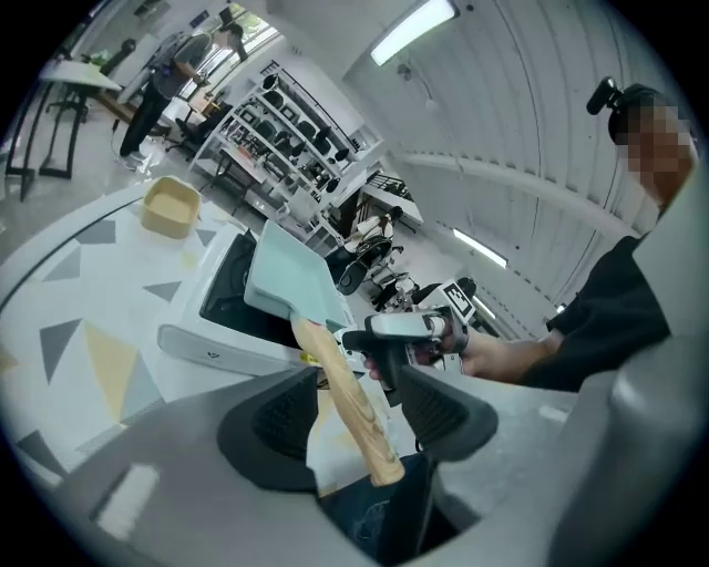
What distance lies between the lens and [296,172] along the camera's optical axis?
2.135 meters

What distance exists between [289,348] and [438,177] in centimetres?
362.6

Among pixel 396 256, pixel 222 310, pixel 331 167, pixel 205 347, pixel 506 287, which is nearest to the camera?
pixel 205 347

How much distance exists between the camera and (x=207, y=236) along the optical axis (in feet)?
1.003

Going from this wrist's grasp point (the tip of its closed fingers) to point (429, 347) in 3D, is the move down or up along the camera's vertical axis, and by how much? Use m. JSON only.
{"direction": "down", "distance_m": 0.023}

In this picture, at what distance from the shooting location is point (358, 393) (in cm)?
12.8

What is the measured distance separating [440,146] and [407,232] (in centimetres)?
341.8

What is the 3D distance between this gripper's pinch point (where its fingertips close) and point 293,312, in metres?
0.119

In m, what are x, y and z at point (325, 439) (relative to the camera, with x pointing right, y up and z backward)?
(-0.060, -0.273, -0.238)

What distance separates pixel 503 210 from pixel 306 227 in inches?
118.44

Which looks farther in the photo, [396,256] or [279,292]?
[396,256]

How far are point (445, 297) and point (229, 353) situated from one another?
0.277 meters

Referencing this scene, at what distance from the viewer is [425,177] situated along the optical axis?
2.976 meters

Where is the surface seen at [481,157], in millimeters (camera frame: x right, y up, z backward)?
(1547, 1638, -1509)

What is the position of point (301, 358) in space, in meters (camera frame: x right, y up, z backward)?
(-0.077, -0.097, -0.214)

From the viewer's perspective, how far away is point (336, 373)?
0.138 meters

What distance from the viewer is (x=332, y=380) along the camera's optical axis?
0.437 feet

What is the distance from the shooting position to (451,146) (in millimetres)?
1774

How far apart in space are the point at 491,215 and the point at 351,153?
2.461 meters

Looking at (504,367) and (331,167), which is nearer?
(504,367)

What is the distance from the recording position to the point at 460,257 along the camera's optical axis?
172.69 inches

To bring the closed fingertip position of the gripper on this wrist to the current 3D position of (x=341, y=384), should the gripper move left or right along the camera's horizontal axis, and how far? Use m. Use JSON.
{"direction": "left", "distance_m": 0.022}

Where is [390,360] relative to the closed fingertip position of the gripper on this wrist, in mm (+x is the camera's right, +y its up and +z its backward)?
(27, -25, -61)

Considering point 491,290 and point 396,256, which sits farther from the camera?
point 396,256

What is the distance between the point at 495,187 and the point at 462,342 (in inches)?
105.47

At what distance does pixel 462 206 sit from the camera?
8.842 feet

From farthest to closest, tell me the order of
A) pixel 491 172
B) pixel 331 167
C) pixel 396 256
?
pixel 396 256 → pixel 331 167 → pixel 491 172
